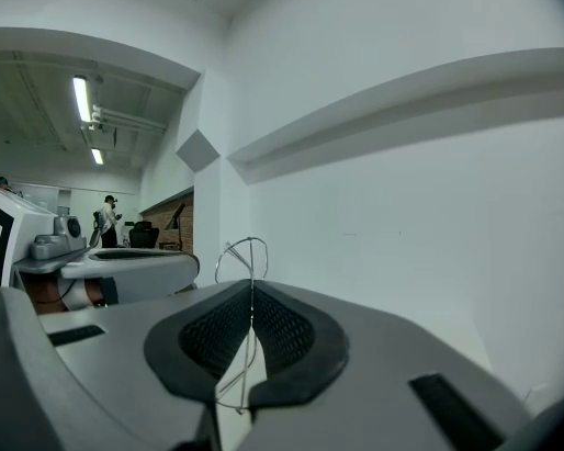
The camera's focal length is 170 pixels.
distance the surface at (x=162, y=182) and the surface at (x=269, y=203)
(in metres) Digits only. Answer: 2.00
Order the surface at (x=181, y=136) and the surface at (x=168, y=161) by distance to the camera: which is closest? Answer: surface at (x=181, y=136)
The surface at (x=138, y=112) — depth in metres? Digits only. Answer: 1.88
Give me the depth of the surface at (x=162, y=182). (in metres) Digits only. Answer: 1.94
